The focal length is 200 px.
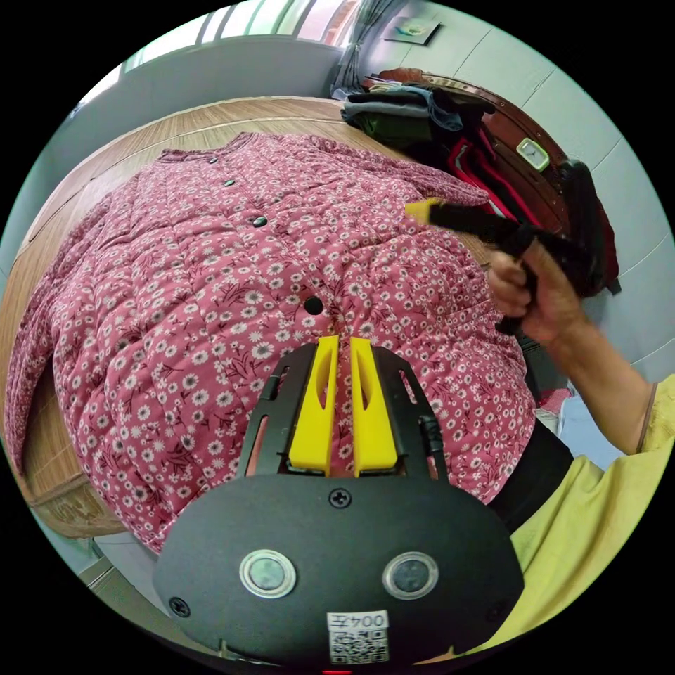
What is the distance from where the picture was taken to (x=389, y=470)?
61mm

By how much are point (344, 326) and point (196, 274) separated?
156mm

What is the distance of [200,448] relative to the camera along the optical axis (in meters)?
0.120

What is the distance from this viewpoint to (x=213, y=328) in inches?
5.83

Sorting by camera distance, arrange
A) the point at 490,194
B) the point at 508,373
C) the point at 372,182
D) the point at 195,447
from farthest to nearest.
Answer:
the point at 490,194 > the point at 372,182 > the point at 508,373 > the point at 195,447

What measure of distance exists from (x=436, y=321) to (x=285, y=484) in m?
0.246

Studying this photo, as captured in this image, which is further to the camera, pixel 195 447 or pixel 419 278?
pixel 419 278

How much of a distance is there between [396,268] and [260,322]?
173mm

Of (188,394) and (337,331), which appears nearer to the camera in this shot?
(188,394)

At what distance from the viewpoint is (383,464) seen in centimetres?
6.1

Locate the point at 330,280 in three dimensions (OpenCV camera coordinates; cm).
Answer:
(-0.9, -6.6, 19.7)

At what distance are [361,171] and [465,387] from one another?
438 mm

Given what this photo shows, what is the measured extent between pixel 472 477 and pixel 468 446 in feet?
0.128

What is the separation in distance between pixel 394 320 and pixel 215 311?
17.6cm

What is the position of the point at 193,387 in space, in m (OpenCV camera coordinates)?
(-0.114, 0.033, 0.128)

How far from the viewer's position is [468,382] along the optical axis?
8.26 inches

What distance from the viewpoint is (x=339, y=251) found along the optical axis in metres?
0.213

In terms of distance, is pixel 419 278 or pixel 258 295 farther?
pixel 419 278

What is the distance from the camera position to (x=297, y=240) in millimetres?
206

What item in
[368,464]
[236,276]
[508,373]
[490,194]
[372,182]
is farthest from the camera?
[490,194]

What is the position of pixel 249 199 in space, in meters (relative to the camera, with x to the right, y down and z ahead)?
(-0.121, -0.196, 0.210)

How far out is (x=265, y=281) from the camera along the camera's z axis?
176 millimetres

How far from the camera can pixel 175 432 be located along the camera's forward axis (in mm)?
115
